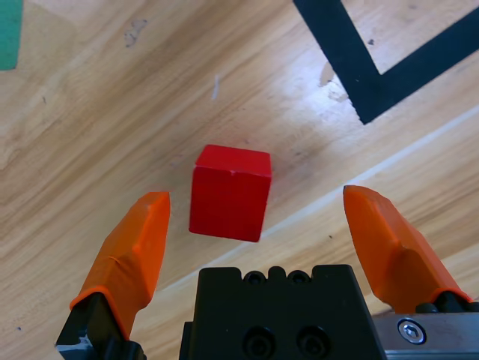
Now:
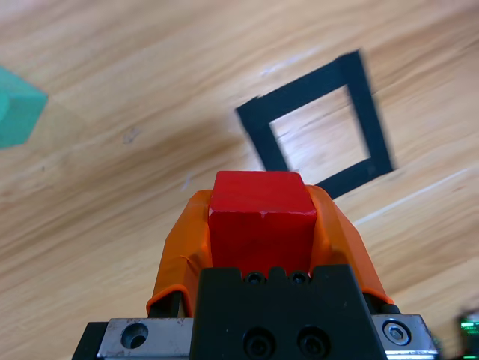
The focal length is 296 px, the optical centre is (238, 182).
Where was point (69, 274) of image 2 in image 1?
[104, 225]
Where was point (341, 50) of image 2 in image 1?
out of view
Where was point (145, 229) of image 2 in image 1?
[177, 160]
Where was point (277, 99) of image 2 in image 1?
out of view
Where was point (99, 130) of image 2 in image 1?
[93, 33]
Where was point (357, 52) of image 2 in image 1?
out of view
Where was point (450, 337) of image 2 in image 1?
out of view
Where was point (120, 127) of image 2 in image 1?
[118, 23]
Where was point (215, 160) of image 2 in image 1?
[250, 46]
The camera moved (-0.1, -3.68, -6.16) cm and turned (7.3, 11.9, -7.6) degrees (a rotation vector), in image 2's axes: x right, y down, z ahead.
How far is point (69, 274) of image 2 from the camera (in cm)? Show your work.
Match in image 1: (104, 225)
Lens distortion: small
Corrected for the turn = (104, 225) rotated by (-7.3, -11.9, 7.6) degrees = (8, 247)
Shift in x = 8 - 69 = -61 px
Pixels from centre = 8 - 238 = -230 px
Depth = (focal length · move right - pixels from centre · move ahead) / shift = (296 · (-0.1) - (-230) · (-6.16)) / (-61) = (-29.6 - 1416.8) / (-61) = -1446.4 / (-61) = 23.7 cm
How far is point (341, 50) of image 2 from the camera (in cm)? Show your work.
Match in image 1: out of view, so can't triangulate
Estimated depth ≈ 21.5 cm
